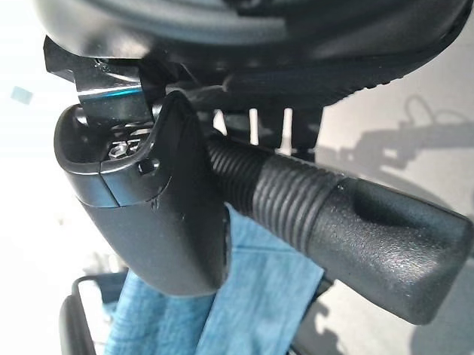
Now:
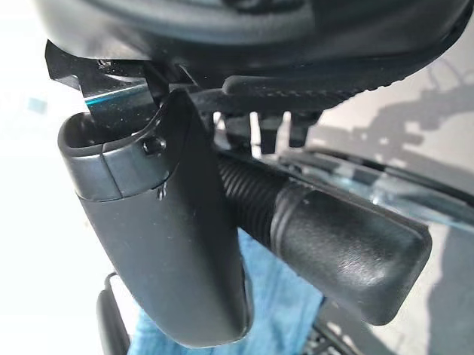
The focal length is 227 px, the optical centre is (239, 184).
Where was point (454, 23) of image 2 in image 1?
on the gripper
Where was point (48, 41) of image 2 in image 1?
on the gripper
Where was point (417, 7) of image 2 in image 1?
on the gripper
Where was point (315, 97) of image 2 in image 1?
on the gripper
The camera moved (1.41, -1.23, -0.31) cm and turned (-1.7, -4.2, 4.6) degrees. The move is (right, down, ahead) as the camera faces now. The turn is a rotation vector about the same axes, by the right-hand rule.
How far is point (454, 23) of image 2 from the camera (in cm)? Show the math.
Match in image 1: it moves with the camera, so can't triangulate
Depth by eye ≈ 5.5 cm
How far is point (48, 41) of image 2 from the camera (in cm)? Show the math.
Match in image 1: it moves with the camera, so can't triangulate
Depth by eye ≈ 6.0 cm
